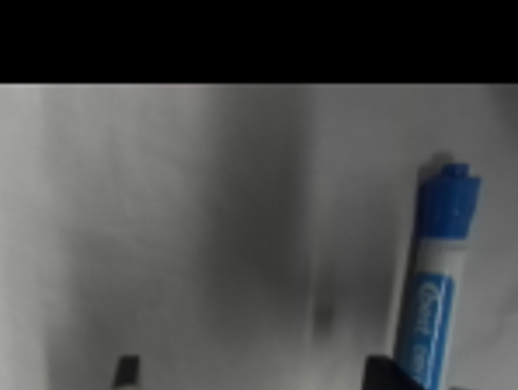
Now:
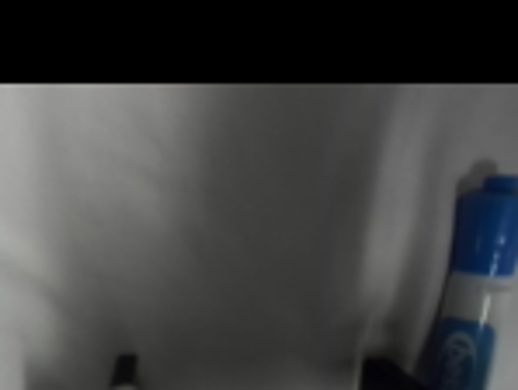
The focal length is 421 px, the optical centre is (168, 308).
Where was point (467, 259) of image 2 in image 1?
[430, 227]
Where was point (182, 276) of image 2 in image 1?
[217, 250]
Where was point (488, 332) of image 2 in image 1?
[450, 282]
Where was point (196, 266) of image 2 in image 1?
[227, 241]
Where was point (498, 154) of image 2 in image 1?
[452, 148]
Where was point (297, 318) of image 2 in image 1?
[305, 279]
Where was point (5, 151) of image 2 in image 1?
[83, 161]
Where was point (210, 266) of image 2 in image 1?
[237, 241]
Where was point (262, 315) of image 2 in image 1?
[278, 277]
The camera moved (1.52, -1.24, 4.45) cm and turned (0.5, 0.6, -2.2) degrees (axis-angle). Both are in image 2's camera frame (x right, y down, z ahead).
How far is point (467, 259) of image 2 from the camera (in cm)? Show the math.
In image 1: (430, 227)
Lens distortion: small
Without the rotation = (430, 227) rotated by (-0.5, -0.6, 2.2) degrees = (426, 241)
Shift in x = 426 - 467 = -41 px
Pixels from centre = 426 - 168 = 258 px
Depth = (focal length × move right - pixels from centre × move ahead) / shift = (421 × 1.52 - 258 × 4.45) / (-41) = (639.92 - 1148.1) / (-41) = -508.18 / (-41) = 12.4 cm
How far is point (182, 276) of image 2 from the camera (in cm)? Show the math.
In image 1: (217, 250)
Lens distortion: small
Without the rotation = (217, 250) rotated by (-0.5, -0.6, 2.2) degrees = (215, 256)
Shift in x = 215 - 182 = 33 px
Pixels from centre = 215 - 168 = 47 px
Depth = (focal length × move right - pixels from centre × move ahead) / shift = (421 × 1.52 - 47 × 4.45) / 33 = (639.92 - 209.15) / 33 = 430.77 / 33 = 13.1 cm
